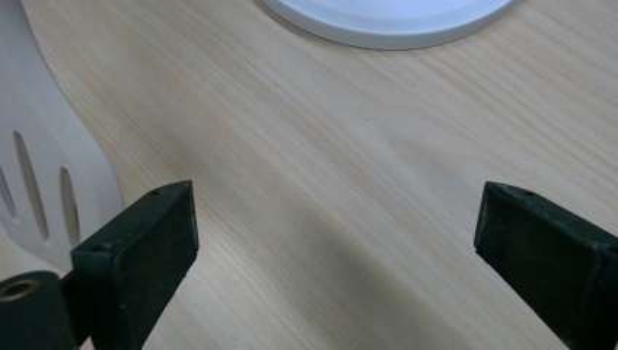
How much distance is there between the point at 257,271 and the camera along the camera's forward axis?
15.3 centimetres

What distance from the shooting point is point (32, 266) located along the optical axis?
15.6 cm

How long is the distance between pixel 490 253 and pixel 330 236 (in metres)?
0.078

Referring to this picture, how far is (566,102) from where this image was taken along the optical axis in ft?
0.571

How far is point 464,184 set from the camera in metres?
0.163

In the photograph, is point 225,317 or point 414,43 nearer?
point 225,317

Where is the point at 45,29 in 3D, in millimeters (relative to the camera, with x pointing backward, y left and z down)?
(-196, 164, -90)

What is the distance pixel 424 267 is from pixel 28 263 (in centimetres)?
19.6

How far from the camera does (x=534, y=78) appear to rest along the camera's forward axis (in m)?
0.178

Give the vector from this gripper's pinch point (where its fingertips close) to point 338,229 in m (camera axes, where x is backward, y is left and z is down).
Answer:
(-0.046, -0.006, 0.021)

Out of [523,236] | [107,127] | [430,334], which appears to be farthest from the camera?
[107,127]

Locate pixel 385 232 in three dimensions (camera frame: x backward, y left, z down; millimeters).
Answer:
(-157, -38, 29)

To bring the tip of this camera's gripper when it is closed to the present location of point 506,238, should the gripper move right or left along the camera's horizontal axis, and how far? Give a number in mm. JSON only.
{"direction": "right", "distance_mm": 45}

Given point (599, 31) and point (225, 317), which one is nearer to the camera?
point (225, 317)

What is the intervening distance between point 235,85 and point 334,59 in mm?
59

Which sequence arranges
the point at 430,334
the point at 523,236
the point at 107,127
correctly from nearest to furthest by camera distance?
the point at 523,236
the point at 430,334
the point at 107,127

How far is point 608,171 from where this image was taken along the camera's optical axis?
16.3cm

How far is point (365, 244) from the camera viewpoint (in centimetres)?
15.6

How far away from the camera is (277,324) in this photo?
0.482ft

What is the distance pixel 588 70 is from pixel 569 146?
5.0 centimetres

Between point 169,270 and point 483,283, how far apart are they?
0.140 metres

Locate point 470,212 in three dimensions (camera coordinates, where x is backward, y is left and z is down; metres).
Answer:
(-0.159, -0.081, 0.019)

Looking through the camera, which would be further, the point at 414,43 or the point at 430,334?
the point at 414,43

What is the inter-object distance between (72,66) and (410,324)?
0.772 ft

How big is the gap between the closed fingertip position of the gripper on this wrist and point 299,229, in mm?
52

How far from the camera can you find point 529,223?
7.7cm

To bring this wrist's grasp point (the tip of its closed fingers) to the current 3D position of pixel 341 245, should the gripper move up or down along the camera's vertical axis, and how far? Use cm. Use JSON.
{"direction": "down", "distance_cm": 2.8}
